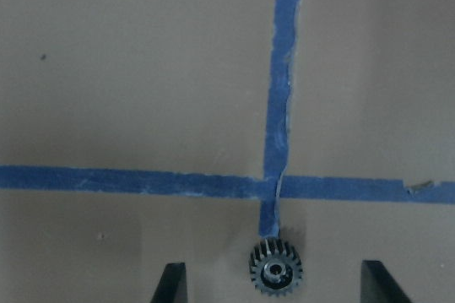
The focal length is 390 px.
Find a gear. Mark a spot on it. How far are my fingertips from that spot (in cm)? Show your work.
Where the fingertips would meet: pixel (272, 278), depth ≈ 16.0 cm
Gear: pixel (276, 271), depth ≈ 16.6 cm
Forward = object depth − fingertip depth = 16.6 − 16.0 = 0.6 cm
Right of the fingertips ≈ 0.2 cm
Down from the fingertips ≈ -0.1 cm
Total distance = √(forward² + right² + down²) = √(0.6² + 0.2² + (-0.1)²) = 0.6 cm
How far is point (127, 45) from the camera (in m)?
0.151
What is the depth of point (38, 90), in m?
0.153
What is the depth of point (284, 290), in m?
0.164
